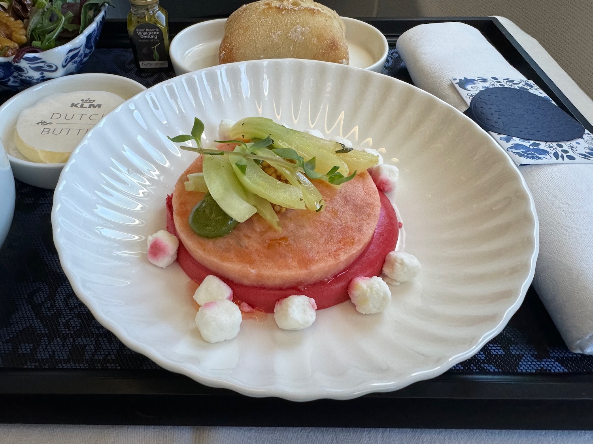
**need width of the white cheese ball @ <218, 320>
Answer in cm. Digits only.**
1.6

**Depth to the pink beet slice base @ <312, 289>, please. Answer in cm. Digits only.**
21.4

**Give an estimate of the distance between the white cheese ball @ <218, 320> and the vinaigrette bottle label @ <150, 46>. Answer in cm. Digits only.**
19.9

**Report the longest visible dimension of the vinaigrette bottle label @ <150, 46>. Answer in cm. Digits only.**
2.8

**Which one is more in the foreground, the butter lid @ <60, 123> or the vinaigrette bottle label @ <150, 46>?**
butter lid

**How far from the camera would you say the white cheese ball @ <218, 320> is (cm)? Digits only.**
19.3

